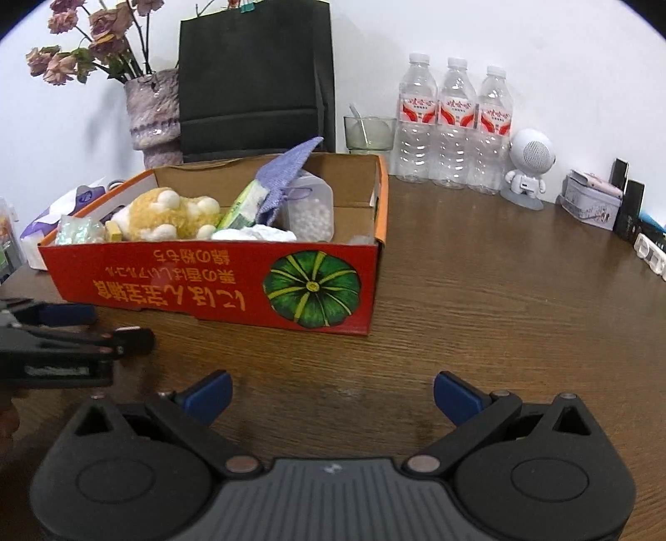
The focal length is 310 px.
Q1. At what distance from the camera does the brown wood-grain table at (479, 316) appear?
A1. 8.6 in

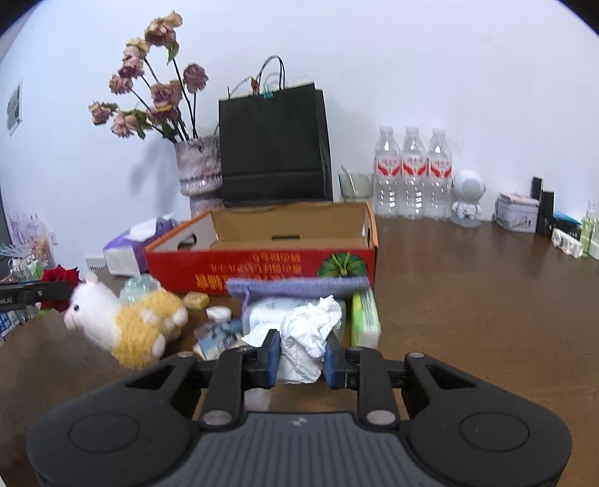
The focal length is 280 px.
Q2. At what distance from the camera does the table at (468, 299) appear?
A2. 12.1 in

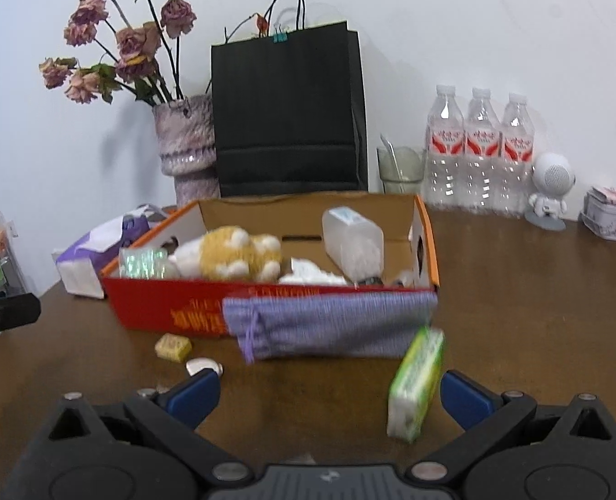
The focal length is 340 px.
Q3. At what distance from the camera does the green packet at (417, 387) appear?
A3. 7.0 in

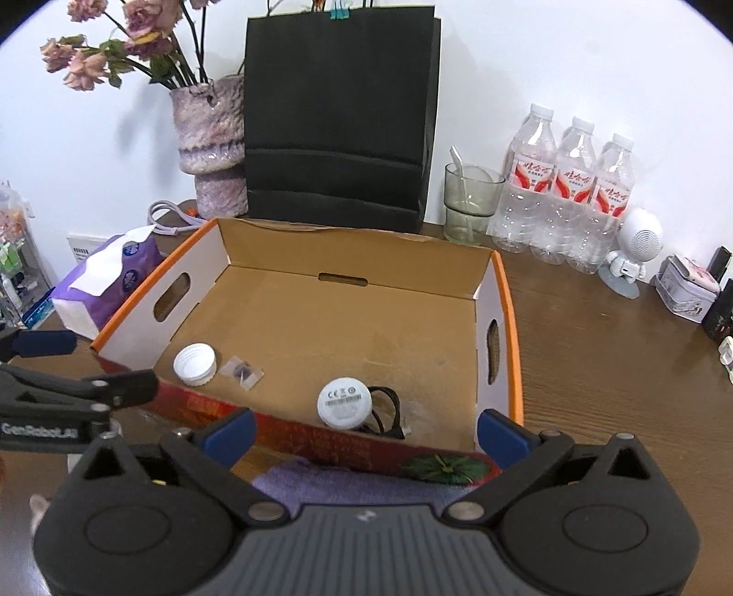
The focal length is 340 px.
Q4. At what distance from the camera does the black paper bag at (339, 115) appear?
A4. 13.9 in

